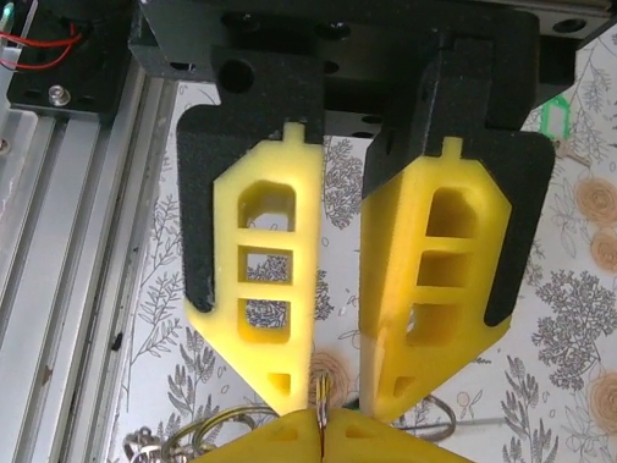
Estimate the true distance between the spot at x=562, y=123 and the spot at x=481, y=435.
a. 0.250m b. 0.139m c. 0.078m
a.
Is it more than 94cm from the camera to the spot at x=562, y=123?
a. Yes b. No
b.
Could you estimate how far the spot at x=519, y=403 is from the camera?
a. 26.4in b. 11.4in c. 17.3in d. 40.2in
b.
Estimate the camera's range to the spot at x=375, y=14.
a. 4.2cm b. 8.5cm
b.
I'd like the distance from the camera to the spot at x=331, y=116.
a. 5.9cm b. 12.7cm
b.
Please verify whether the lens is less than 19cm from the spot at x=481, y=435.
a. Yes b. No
b.
